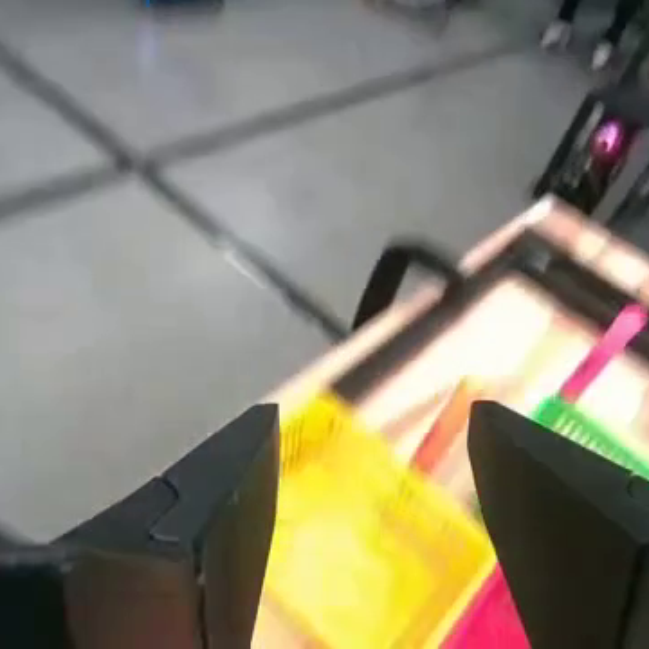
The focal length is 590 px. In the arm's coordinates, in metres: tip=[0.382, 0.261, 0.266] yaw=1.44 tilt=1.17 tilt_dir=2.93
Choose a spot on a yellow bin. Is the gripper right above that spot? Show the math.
Yellow bin: at (381, 565)
Going straight down, the gripper lands: below the image
Error right in the image: about 0.076 m
Error up in the image: about 0.105 m
Image right, in the arm's axes = (cos(yaw), sin(yaw)) = (cos(1.44), sin(1.44)) = (0.130, 0.991)
Image up, in the arm's axes = (-sin(yaw), cos(yaw)) = (-0.991, 0.130)
Move = error right * image right + error up * image up = 0.076 * (0.130, 0.991) + 0.105 * (-0.991, 0.130) = (-0.094, 0.089) m
Goal = tip + move = (0.382, 0.261) + (-0.094, 0.089) = (0.288, 0.350) m
Length of the move = sqrt((-0.094)^2 + 0.089^2) = 0.129 m
Lined up (within 0.02 m)? 0.129 >= 0.02, so no
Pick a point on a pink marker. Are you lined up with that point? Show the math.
Pink marker: at (630, 323)
Going straight down, the gripper lands: below the image
Error right in the image: about 0.255 m
Error up in the image: about 0.257 m
Image right, in the arm's axes = (cos(yaw), sin(yaw)) = (cos(1.44), sin(1.44)) = (0.130, 0.991)
Image up, in the arm's axes = (-sin(yaw), cos(yaw)) = (-0.991, 0.130)
Move = error right * image right + error up * image up = 0.255 * (0.130, 0.991) + 0.257 * (-0.991, 0.130) = (-0.222, 0.286) m
Goal = tip + move = (0.382, 0.261) + (-0.222, 0.286) = (0.160, 0.547) m
Length of the move = sqrt((-0.222)^2 + 0.286^2) = 0.362 m
Lined up (within 0.02 m)? 0.362 >= 0.02, so no
